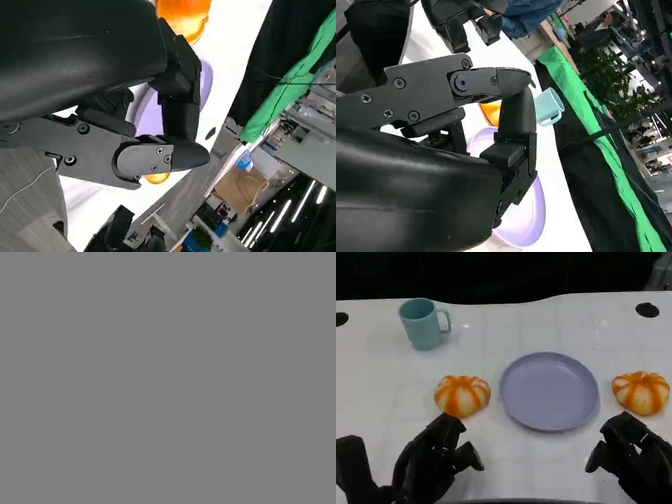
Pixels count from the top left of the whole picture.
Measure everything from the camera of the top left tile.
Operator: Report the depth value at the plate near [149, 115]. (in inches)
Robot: 14.2 in
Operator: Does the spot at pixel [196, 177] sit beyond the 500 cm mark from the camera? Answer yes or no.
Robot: No
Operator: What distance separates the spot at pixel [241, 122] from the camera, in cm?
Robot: 90.9 cm
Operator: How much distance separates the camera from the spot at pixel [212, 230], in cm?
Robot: 642.6 cm
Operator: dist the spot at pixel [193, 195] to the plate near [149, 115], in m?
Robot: 4.753 m
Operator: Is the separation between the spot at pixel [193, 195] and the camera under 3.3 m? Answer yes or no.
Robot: No
